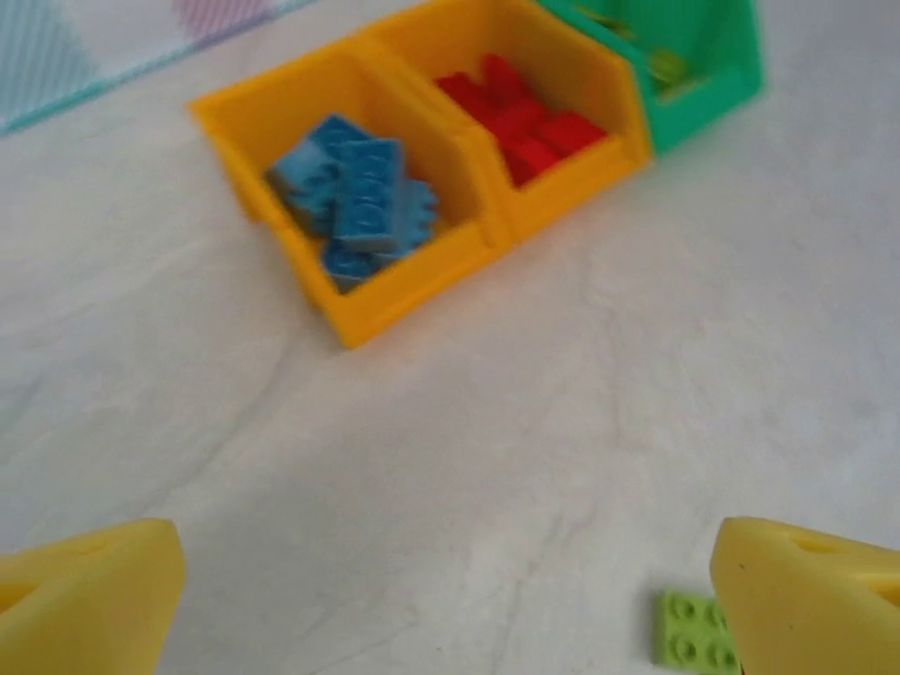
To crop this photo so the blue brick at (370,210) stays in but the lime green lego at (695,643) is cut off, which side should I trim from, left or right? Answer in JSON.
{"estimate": "right"}
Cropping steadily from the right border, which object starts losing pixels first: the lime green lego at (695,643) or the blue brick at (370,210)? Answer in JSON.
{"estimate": "the lime green lego"}
